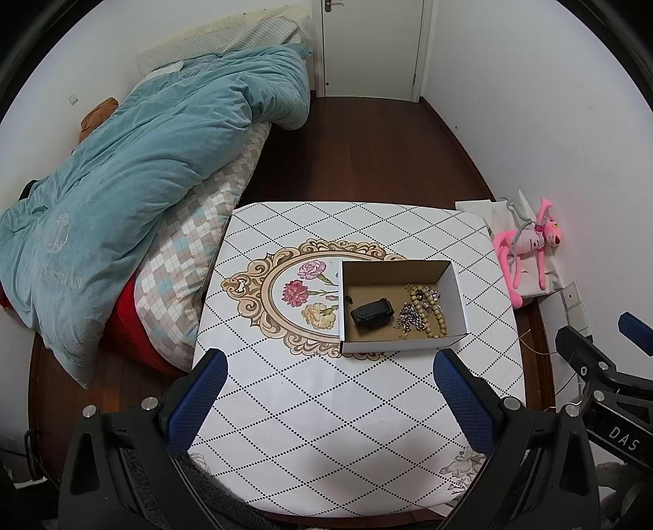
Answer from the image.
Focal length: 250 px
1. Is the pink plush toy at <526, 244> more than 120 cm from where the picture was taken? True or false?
false
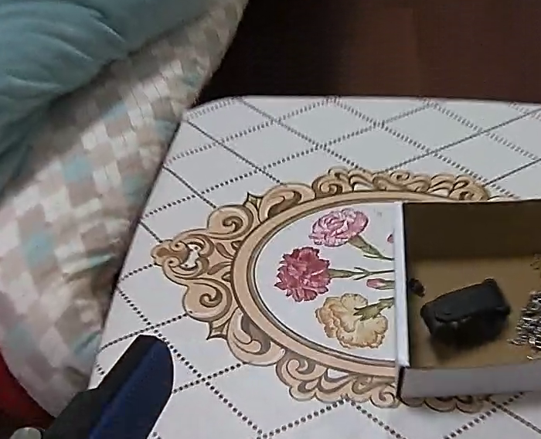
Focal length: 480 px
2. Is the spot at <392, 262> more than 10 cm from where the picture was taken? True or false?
true
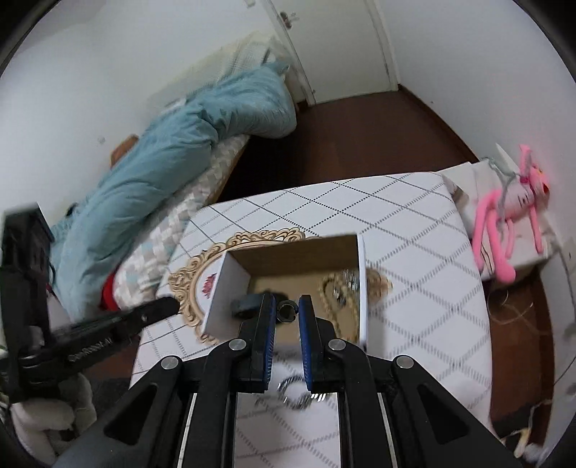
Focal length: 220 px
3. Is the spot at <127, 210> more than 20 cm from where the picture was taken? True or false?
true
